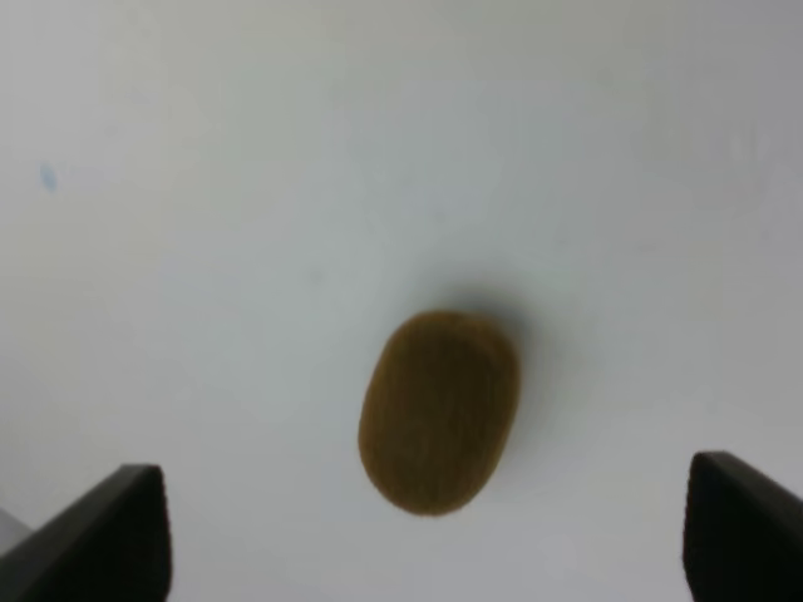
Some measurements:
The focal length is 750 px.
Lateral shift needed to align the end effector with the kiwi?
I'd say 9 millimetres right.
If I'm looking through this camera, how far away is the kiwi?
The camera is 248 millimetres from the kiwi.
